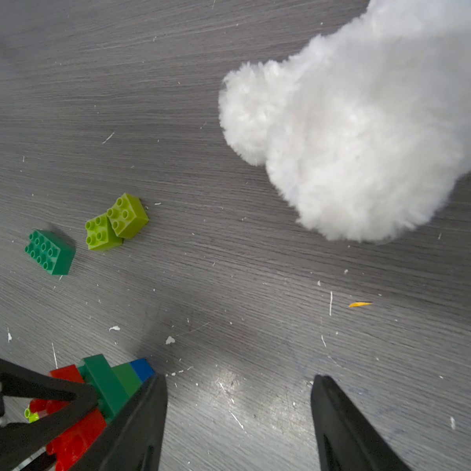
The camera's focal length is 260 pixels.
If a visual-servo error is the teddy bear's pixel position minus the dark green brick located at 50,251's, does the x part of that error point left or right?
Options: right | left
right
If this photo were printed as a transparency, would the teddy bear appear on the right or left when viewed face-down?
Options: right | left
left
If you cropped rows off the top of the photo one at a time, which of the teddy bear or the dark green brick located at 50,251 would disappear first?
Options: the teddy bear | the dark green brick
the teddy bear
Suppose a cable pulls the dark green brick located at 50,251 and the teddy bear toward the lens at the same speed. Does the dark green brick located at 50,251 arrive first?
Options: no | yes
no
